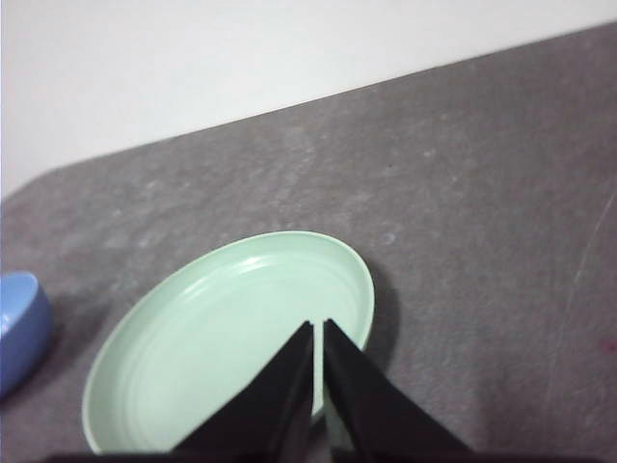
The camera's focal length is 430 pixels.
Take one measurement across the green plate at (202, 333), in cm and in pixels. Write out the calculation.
Physical size ≈ 20.0 cm
Opposite edges: (82, 408), (360, 260)
Size in pixels = √((360 − 82)² + (408 − 260)²) = 315 px
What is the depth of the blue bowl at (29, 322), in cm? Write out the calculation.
Physical size ≈ 9.0 cm
Opposite edges: (26, 272), (26, 375)
Size in pixels = 375 − 272 = 103 px
Distance = focal length × physical size ÷ size in pixels = 430 × 9.0 ÷ 103 = 37.6 cm
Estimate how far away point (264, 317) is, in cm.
32.0
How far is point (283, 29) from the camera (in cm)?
65.4
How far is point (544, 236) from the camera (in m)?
0.296
